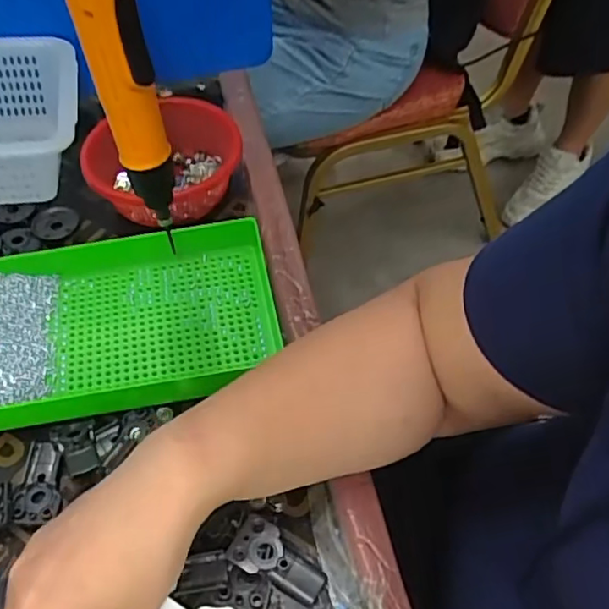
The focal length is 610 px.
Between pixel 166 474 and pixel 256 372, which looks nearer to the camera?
pixel 166 474

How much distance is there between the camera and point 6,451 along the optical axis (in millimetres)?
422

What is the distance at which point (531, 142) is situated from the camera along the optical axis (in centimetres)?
161.8

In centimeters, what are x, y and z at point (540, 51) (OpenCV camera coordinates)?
(41.6, -44.7, 116.0)

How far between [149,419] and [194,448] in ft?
0.456

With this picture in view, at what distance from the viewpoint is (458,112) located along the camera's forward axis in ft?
3.943

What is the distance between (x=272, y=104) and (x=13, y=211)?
0.543 m

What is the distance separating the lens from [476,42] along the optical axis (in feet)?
3.652

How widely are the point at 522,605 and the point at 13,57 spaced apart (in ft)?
2.120

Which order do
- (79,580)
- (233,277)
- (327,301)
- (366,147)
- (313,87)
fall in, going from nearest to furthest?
(79,580) < (233,277) < (313,87) < (366,147) < (327,301)

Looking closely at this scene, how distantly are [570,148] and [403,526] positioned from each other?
119.6 centimetres

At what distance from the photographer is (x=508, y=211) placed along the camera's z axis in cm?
144.2

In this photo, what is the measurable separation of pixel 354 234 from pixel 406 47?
0.500 meters

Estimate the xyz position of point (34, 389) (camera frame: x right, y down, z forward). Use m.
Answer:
(-0.202, 0.063, 0.435)

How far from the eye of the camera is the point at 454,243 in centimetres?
150.3

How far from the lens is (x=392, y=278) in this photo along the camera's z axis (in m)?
1.470

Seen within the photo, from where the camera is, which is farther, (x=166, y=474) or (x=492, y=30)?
(x=492, y=30)

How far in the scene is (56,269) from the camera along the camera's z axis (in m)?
0.504

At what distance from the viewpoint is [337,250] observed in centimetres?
141.3

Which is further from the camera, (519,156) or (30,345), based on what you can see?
(519,156)

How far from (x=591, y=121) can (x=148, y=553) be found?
4.659 ft

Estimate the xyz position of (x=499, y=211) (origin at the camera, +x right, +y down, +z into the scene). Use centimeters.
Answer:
(43.7, -20.6, 144.3)

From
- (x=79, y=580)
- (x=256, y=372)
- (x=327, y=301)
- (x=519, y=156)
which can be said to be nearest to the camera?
(x=79, y=580)
